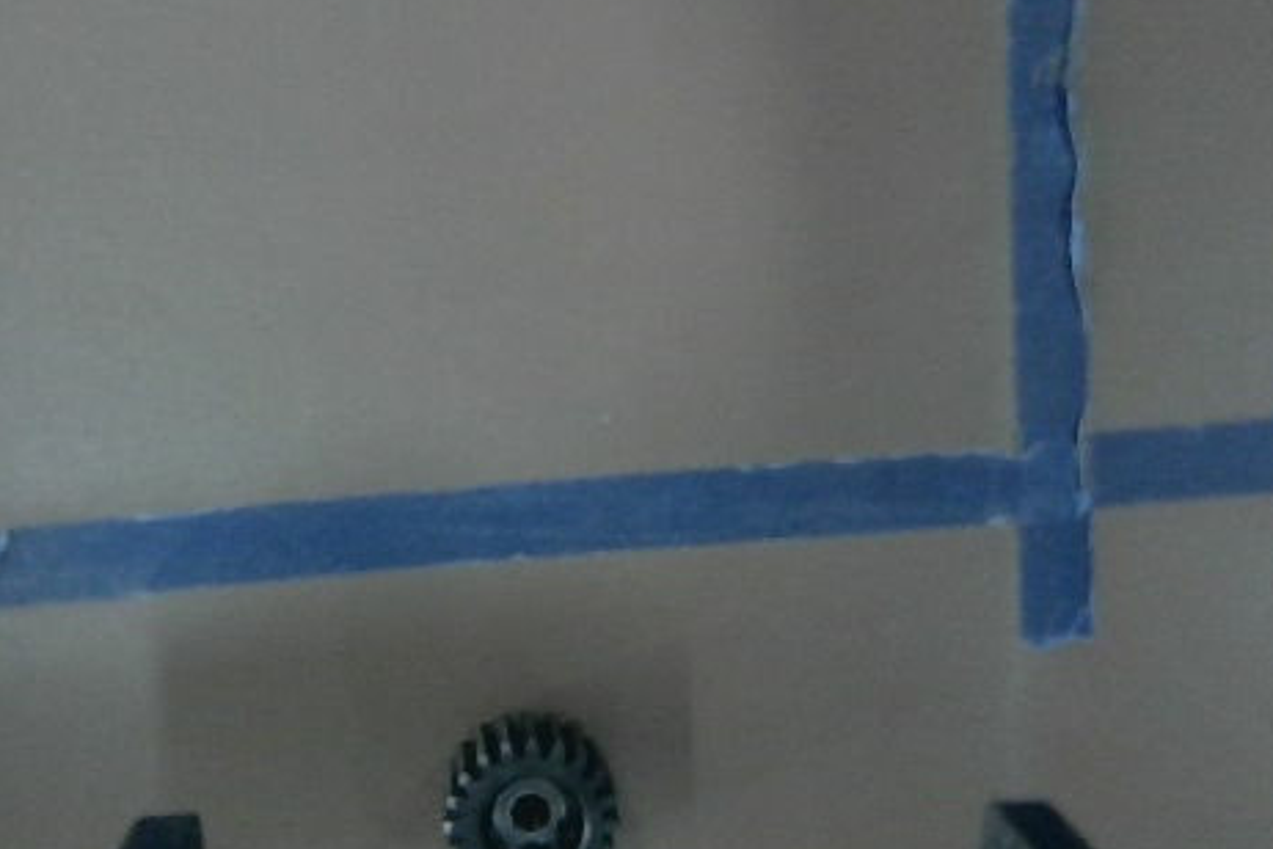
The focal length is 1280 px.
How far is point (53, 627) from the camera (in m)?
0.164
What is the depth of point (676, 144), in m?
0.162
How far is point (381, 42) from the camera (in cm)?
15.9
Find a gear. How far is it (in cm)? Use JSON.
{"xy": [535, 800], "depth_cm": 16.4}
